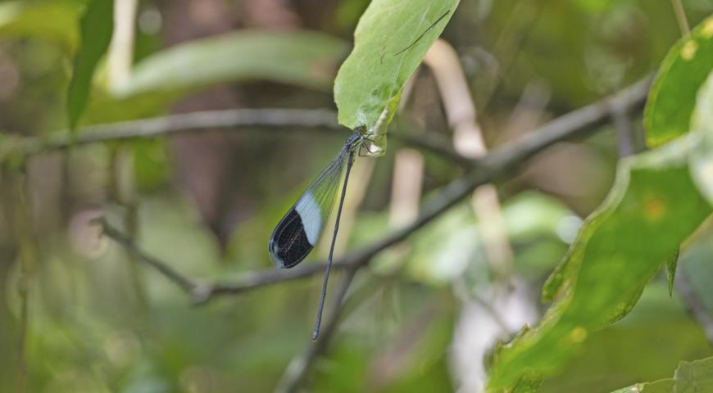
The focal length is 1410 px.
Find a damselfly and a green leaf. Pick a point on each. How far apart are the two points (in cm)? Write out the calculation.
Damselfly: at (314, 218), depth ≈ 61.3 cm
Green leaf: at (239, 61), depth ≈ 85.8 cm
Difference across the image ≈ 10.5 cm
Depth difference = 85.8 - 61.3 = 24.5 cm
Distance = sqrt(difference across the image^2 + depth difference^2) = sqrt(10.5^2 + 24.5^2) = 26.7 cm
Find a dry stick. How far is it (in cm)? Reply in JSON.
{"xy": [430, 212], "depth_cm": 75.1}
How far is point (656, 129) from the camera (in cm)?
47.5
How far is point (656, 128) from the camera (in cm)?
47.5
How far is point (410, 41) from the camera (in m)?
0.462
